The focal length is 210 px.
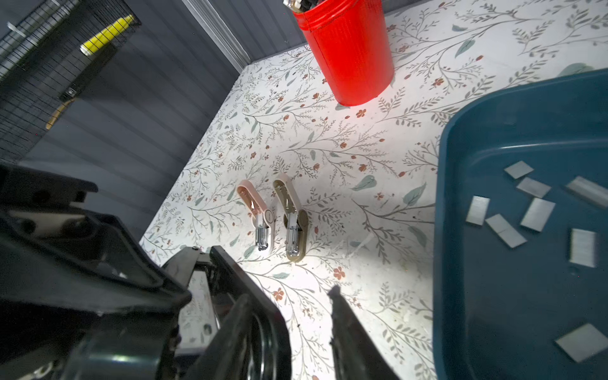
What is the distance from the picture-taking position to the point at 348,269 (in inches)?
9.85

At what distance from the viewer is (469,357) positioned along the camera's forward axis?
16.6cm

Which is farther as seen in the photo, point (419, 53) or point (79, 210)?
point (419, 53)

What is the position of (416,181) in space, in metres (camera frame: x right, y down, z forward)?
(0.148, -0.004, 0.253)

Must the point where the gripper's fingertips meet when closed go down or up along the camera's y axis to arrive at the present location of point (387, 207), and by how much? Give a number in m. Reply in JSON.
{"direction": "up", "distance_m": 0.025}

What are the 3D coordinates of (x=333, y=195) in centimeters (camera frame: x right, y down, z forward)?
(5.9, 1.4, 30.9)

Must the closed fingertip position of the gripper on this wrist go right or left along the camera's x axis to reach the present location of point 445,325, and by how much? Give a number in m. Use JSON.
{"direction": "right", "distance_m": 0.106}

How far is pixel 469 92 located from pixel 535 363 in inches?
10.21

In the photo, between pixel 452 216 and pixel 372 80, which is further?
pixel 372 80

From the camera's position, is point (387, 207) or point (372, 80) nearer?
point (387, 207)

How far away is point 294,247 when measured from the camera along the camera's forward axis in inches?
11.27

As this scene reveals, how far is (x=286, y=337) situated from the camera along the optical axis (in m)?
0.09

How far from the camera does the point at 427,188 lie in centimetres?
24.3

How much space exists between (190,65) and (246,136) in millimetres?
349

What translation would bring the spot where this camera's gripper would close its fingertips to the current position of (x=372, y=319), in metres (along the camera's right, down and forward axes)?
(0.082, 0.077, 0.121)

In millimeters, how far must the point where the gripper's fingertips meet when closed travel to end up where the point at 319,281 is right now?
182

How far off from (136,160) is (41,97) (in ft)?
0.68

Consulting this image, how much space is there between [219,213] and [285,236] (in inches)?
7.15

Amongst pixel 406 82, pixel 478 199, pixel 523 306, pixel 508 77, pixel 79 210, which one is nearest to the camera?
pixel 79 210

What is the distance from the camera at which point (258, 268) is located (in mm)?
324

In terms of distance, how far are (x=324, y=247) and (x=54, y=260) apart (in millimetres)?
246

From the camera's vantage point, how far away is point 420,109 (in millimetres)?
295

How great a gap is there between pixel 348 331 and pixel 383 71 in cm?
35.2

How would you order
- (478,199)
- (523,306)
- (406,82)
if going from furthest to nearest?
(406,82) > (478,199) > (523,306)

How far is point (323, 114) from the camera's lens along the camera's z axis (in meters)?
0.40

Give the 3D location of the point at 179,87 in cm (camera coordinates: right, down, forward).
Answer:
(-34.7, -28.0, 65.4)

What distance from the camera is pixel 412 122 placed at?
29.2 cm
